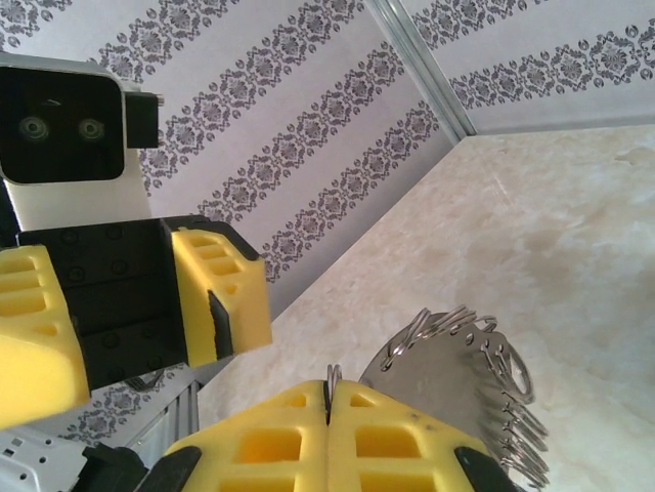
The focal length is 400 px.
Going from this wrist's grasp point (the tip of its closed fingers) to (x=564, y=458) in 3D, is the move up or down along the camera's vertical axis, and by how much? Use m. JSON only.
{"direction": "down", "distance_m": 0.110}

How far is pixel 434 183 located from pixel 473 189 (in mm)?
111

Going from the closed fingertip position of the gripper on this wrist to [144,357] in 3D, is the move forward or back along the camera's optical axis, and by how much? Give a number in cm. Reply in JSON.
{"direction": "forward", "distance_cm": 8.2}

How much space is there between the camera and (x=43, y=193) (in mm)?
157

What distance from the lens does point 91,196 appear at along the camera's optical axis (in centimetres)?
16.6

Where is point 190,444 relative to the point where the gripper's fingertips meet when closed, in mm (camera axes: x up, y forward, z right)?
(4, -28, -23)

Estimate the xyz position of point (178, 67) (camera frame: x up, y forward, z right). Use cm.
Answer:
(29.8, 65.0, -24.3)

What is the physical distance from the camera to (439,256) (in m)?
0.554

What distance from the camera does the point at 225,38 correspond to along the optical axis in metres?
0.663

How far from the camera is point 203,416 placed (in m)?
0.650

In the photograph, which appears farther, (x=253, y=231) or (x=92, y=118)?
(x=253, y=231)

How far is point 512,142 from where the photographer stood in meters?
0.652

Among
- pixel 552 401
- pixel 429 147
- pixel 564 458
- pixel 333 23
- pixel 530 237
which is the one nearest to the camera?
pixel 564 458

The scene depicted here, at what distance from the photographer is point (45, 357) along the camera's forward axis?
0.095 meters

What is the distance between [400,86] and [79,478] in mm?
772

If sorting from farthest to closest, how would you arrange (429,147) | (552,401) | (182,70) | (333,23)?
(429,147), (333,23), (182,70), (552,401)

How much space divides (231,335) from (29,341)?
0.050 m

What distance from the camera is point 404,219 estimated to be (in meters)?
0.699

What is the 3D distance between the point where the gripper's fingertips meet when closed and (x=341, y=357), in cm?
44.9

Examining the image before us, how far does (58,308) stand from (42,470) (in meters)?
0.401

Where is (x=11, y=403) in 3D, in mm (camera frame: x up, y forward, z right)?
(-37, 97, -77)

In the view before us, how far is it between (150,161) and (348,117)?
361 millimetres

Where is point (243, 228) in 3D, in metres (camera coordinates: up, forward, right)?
(0.041, 0.739, -0.155)

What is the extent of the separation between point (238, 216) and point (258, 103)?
0.665 ft

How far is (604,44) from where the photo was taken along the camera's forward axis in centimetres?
48.9

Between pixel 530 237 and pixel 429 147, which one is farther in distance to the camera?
pixel 429 147

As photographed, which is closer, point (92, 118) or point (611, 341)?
point (92, 118)
